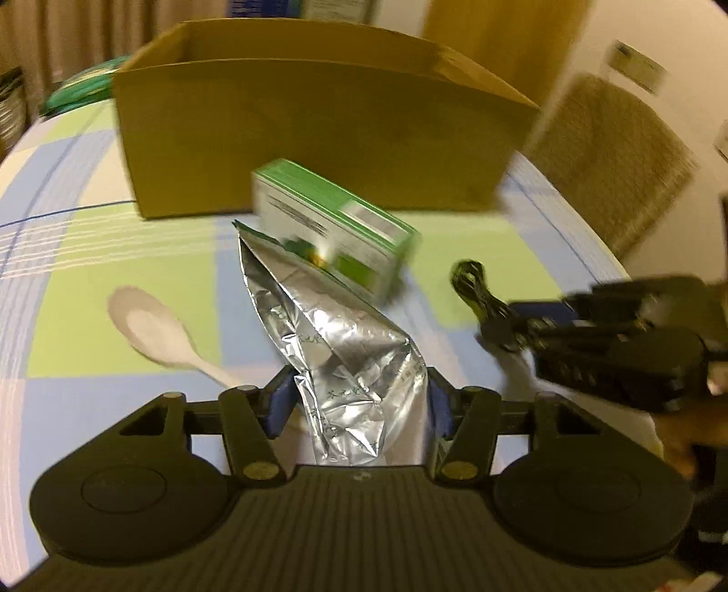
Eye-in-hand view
Guess how far pixel (216,159) is from the lens. -> Approx. 213 millimetres
Guess how far pixel (238,89) is from the lens. -> Approx. 177 millimetres
Guess how far pixel (401,431) is from the lens. -> Approx. 118 millimetres
Guess how far pixel (293,98) is from the lens. -> Approx. 192 millimetres
Guess how far pixel (108,402) is from the lens. -> Approx. 146 millimetres
